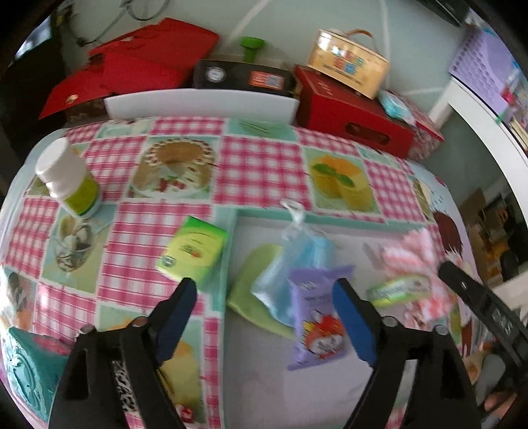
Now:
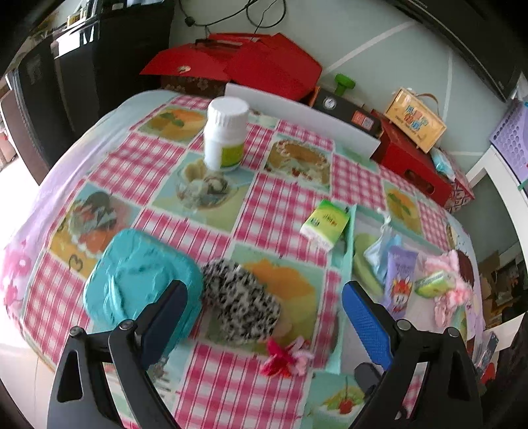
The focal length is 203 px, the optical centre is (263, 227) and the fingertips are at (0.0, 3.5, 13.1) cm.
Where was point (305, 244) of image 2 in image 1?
[172, 288]
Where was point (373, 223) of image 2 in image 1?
[279, 225]
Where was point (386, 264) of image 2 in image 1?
[288, 299]
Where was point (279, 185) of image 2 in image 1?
[142, 213]
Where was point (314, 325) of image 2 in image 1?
[200, 388]
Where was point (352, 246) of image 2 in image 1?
[224, 284]
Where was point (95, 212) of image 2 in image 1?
[14, 294]
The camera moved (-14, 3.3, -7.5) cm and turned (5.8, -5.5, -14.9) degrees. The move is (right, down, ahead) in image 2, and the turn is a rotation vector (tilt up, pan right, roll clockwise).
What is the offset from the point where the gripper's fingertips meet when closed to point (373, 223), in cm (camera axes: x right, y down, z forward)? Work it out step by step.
Same point in image 1: (279, 225)
Lens distortion: too large to triangulate
Estimated depth ≈ 29.1 cm
Right of the camera ≈ 17.6 cm
Down from the camera ≈ -0.5 cm
From the fingertips = (right, down, depth) - fingertips = (17.6, -0.5, 29.1) - (0.0, 3.5, 13.1) = (17.6, -4.0, 16.0) cm
Between the fingers? no
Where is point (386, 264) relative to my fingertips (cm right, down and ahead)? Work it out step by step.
Same point in image 1: (288, 299)
Lens distortion: too large to triangulate
Estimated depth ≈ 22.5 cm
Right of the camera ≈ 15.9 cm
Down from the camera ≈ 4.9 cm
From the fingertips = (right, down, depth) - fingertips = (15.9, 4.9, 22.5) - (0.0, 3.5, 13.1) = (15.9, 1.4, 9.4) cm
Between the fingers? no
